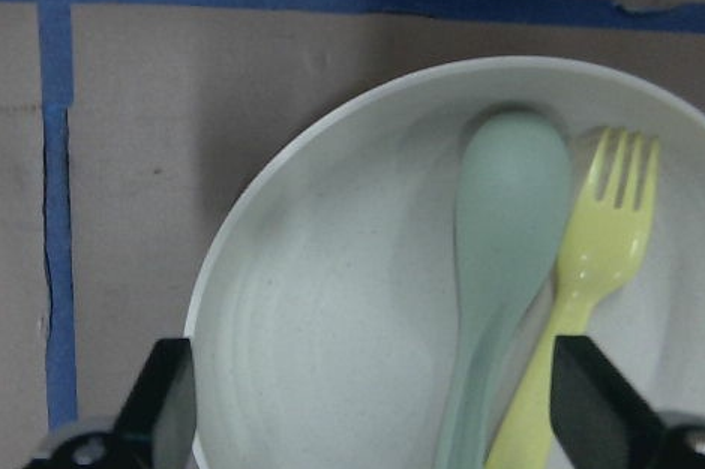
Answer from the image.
Relative to the gripper's fingertips, the fork is positioned 0.07 m right, 0.01 m up and 0.06 m forward.
To line up with the plate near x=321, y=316, the gripper must shift left.
